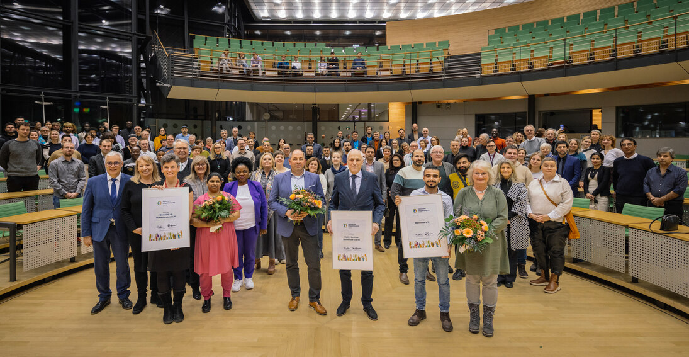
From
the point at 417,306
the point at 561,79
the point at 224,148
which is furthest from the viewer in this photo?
the point at 561,79

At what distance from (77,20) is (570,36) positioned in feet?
56.7

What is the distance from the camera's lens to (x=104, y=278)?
13.0 ft

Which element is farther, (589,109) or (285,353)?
(589,109)

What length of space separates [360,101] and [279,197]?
11609 millimetres

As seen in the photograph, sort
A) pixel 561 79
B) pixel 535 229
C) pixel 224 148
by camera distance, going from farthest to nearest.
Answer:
pixel 561 79 → pixel 224 148 → pixel 535 229

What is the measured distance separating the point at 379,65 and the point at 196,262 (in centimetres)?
1274

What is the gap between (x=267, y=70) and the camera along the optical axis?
46.6 feet

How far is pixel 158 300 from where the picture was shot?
13.2 feet

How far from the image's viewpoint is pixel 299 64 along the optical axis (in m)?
14.7

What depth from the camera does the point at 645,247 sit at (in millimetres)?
4152

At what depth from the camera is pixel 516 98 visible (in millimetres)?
14430

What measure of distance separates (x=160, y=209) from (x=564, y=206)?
14.8 ft

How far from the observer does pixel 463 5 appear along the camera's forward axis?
18.3m

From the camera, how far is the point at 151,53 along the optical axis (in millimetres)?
14961

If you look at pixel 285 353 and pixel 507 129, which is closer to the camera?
pixel 285 353

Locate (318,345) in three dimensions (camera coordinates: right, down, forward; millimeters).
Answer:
(-241, 1529, 3232)

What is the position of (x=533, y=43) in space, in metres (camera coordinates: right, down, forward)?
(6.46, -4.59, 12.06)

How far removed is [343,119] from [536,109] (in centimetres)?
798

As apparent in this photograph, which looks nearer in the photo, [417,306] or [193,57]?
[417,306]

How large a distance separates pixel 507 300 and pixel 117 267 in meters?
4.49

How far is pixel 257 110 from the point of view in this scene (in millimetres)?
15922

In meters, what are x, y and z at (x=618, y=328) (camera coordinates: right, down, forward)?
(2.73, 1.50, 3.52)
